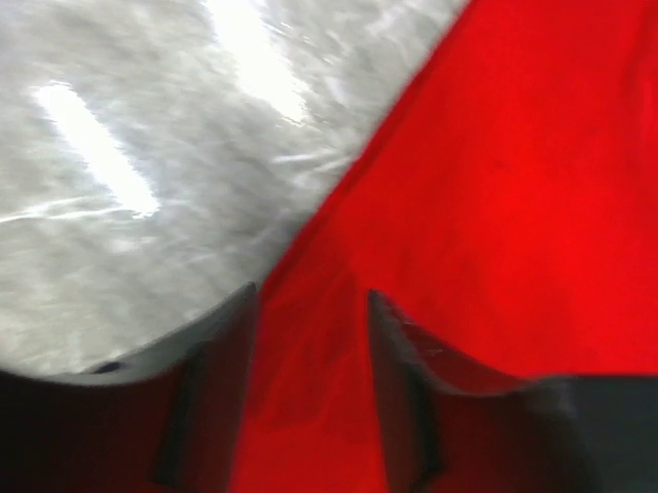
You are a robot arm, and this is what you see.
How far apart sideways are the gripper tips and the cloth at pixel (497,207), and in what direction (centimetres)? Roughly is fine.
Right by 8 cm
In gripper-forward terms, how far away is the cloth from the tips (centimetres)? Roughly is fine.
5 cm
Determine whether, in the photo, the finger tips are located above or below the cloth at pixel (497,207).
Below
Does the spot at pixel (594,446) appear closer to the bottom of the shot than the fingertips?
Yes
